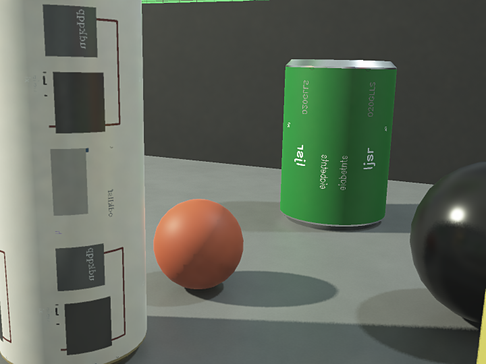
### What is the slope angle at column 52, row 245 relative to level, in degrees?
90

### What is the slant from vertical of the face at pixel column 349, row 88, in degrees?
0

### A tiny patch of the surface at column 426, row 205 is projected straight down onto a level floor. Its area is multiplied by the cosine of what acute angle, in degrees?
63

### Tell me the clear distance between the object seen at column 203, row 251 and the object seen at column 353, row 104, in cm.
9.7

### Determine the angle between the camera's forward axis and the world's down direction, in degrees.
78

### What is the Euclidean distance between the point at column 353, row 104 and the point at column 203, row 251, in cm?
15.3

